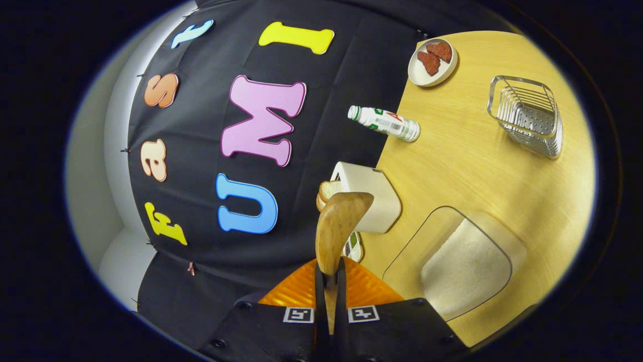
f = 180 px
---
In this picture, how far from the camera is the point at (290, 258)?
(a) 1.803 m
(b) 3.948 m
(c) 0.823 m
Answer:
c
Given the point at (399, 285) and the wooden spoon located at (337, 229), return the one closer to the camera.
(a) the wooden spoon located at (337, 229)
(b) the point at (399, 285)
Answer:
a
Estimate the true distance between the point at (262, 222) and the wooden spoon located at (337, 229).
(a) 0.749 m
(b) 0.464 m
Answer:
a
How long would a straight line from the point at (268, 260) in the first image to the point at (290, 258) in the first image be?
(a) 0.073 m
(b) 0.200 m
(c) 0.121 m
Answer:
c
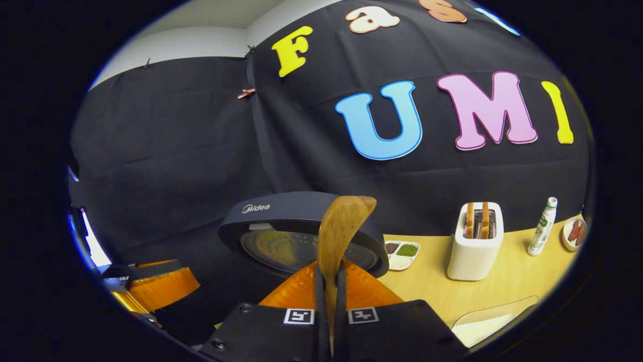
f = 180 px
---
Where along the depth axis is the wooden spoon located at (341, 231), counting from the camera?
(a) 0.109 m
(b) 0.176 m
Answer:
a
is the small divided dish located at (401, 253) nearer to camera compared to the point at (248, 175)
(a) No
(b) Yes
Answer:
b
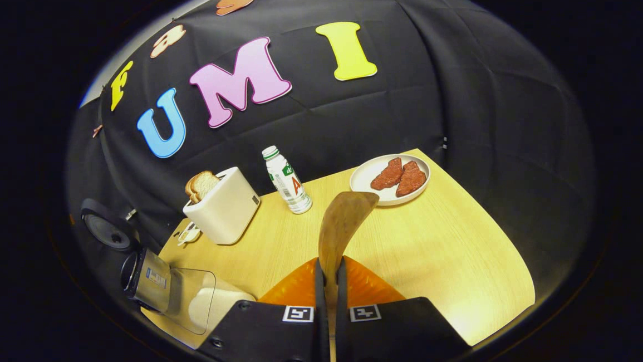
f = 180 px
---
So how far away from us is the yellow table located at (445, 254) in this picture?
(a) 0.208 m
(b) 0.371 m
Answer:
a
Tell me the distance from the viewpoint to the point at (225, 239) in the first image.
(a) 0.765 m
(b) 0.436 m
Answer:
a
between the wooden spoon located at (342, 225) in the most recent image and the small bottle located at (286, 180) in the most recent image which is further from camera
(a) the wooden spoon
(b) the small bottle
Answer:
b
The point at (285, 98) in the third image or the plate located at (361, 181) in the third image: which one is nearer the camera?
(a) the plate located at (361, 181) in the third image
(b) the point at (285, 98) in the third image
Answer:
a
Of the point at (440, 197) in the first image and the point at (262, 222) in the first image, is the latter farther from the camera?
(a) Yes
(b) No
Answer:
a
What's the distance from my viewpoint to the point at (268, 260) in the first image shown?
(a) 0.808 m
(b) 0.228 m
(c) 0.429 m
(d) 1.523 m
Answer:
a
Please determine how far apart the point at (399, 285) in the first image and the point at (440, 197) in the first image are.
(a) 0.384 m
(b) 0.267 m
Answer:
b
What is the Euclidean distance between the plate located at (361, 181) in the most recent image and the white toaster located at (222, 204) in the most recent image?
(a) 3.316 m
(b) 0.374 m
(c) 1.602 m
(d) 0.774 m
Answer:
b
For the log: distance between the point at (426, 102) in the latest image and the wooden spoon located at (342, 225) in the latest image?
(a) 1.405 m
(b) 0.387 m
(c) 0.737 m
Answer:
c
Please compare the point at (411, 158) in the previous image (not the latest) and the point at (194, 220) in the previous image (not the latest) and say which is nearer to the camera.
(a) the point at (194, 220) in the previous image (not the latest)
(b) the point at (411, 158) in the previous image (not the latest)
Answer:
b
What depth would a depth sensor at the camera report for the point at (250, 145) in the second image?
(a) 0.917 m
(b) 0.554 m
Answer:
a
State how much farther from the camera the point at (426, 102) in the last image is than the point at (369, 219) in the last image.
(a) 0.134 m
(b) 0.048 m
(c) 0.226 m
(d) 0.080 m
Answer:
c
